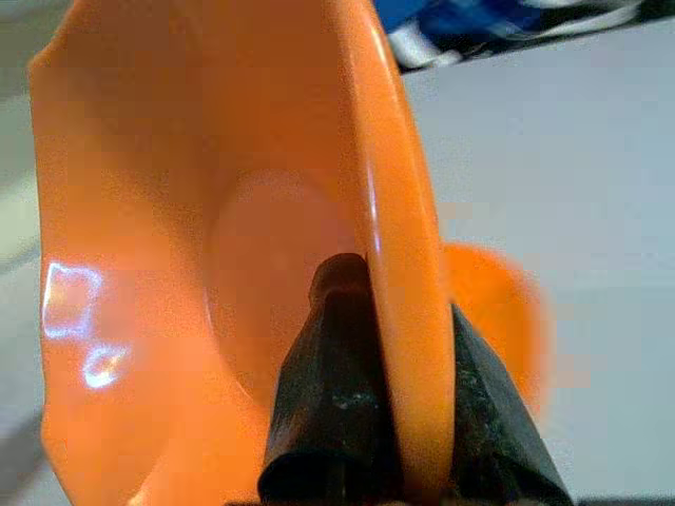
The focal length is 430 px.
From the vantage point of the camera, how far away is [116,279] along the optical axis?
170 mm

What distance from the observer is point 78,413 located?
164mm

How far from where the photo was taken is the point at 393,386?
58 millimetres

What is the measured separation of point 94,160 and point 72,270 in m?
0.05

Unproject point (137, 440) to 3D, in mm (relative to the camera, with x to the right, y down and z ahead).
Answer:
(-75, 72, 159)

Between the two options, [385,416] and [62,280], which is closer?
[385,416]

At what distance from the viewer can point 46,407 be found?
164 mm

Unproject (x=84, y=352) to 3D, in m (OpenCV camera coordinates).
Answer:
(-0.102, 0.042, 0.171)

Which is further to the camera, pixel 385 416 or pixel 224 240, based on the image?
pixel 224 240

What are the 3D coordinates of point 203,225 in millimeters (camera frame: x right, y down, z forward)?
(-50, -9, 157)

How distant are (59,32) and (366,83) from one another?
12.7 cm

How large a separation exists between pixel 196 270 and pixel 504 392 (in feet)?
0.43

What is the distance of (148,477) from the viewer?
152 mm

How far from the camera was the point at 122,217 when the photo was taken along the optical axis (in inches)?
6.37

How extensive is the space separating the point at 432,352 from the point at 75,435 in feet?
0.53

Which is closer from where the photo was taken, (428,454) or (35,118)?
(428,454)

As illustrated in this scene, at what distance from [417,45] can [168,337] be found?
2.105 feet

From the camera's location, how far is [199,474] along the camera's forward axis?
148 millimetres

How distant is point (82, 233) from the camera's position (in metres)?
0.17

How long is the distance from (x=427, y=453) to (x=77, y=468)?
0.15 meters

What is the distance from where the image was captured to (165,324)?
0.17 meters
